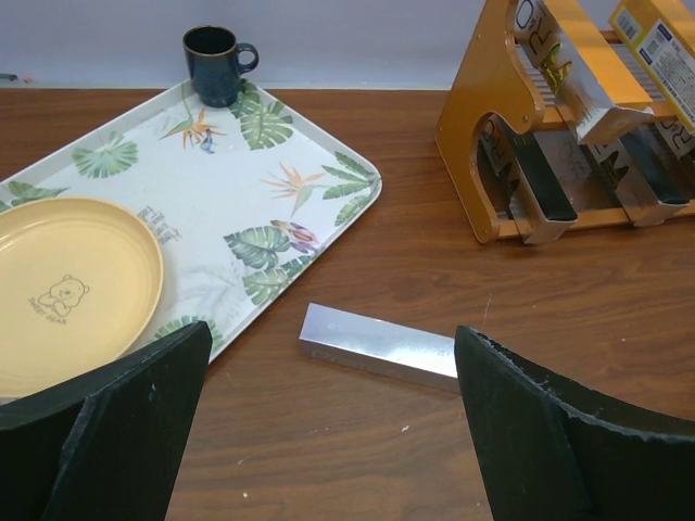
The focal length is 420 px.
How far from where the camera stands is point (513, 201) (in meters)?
0.51

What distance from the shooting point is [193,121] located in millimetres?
540

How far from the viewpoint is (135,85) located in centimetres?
57.4

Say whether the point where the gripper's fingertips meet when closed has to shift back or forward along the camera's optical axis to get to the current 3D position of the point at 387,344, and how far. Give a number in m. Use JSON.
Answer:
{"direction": "forward", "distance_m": 0.238}

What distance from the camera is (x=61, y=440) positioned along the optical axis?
0.238 ft

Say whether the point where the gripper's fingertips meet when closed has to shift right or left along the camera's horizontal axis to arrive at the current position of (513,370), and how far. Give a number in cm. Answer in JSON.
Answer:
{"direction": "right", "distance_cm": 4.5}

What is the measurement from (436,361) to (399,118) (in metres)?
0.37

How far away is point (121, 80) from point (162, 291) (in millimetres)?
341

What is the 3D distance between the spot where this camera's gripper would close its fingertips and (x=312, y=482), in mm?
270

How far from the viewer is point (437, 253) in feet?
1.63

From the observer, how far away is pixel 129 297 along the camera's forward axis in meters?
0.41

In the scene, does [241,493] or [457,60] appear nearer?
[241,493]

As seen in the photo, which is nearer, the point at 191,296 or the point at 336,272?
the point at 191,296

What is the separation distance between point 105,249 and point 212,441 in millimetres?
221

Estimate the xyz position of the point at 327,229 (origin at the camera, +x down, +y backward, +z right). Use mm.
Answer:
(-39, -485, -31)

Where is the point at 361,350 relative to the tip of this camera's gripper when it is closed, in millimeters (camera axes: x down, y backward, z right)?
(53, -232, 14)

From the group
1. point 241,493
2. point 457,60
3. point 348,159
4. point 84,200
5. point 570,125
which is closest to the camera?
point 241,493

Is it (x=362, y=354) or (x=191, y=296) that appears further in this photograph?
(x=191, y=296)

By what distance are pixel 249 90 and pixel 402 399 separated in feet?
1.46

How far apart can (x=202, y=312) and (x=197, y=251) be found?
0.231 ft

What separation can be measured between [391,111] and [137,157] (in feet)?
1.13

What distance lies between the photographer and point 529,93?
387 millimetres

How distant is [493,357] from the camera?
109mm

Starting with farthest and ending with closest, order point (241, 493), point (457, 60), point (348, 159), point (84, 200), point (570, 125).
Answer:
1. point (457, 60)
2. point (348, 159)
3. point (84, 200)
4. point (570, 125)
5. point (241, 493)

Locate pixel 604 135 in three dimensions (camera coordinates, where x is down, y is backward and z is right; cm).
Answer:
(-11.5, -37.5, 22.4)

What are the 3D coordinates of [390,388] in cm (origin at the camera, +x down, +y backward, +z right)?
(12.1, -41.1, 3.5)

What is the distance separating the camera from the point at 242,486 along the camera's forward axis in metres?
0.35
